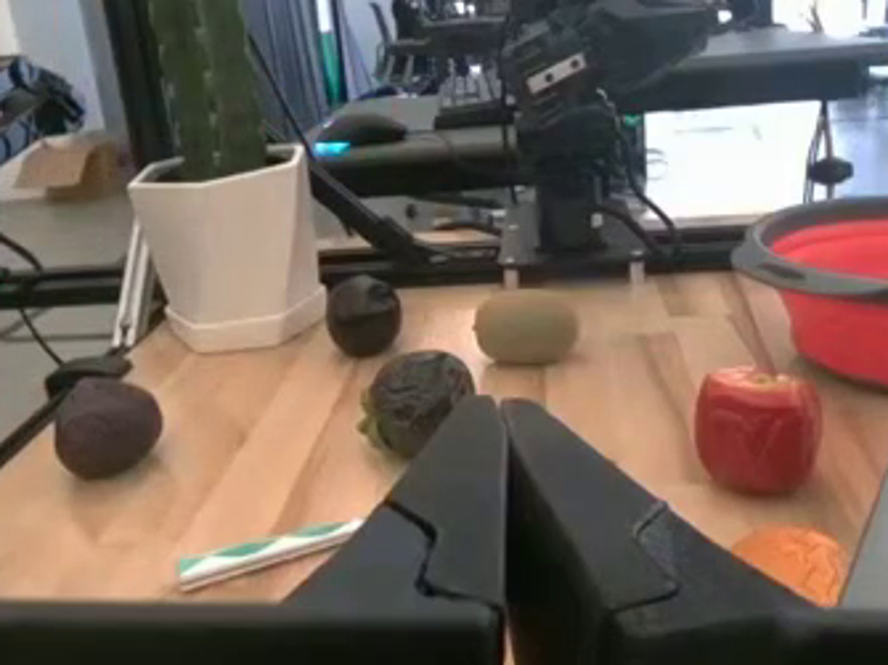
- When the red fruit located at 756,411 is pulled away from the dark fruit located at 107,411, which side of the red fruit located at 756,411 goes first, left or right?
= right
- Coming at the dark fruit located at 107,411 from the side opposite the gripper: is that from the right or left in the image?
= left
